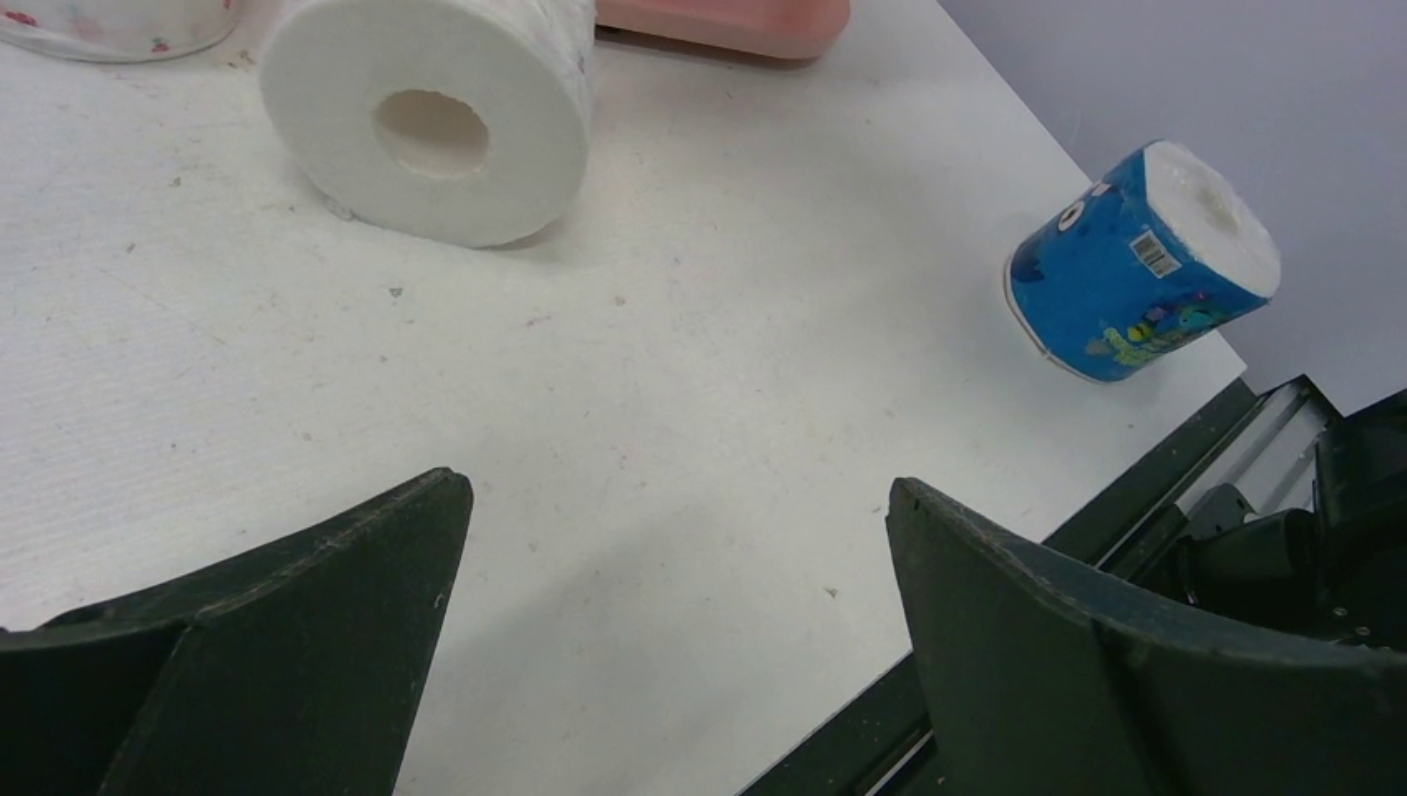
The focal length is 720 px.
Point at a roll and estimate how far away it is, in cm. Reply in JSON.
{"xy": [427, 92], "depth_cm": 24.8}
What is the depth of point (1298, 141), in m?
0.533
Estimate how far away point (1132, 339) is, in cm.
41.1
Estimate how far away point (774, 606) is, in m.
0.282
